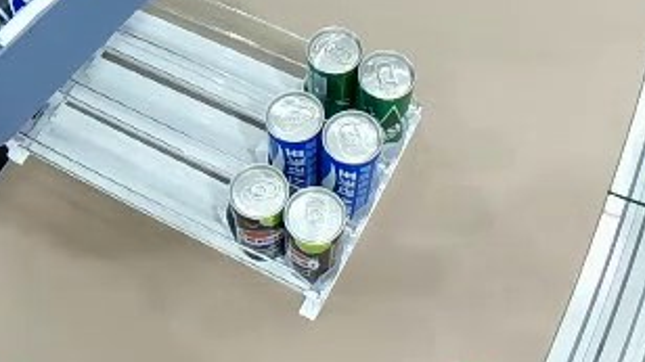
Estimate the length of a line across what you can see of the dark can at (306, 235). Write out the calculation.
True span ≈ 4.5 cm
Endpoints: (287, 235), (342, 235)
Span in pixels = 342 - 287 = 55 px
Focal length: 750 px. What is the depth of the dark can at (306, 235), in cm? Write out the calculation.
Distance from the camera = focal length · true span / span in pixels = 750 · 4.5 / 55 = 61.4 cm
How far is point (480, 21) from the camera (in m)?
0.84
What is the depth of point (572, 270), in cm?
70.5
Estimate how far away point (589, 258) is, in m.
0.84
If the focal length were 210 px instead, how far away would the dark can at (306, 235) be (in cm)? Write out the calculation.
Distance from the camera = focal length · true span / span in pixels = 210 · 4.5 / 55 = 17.2 cm
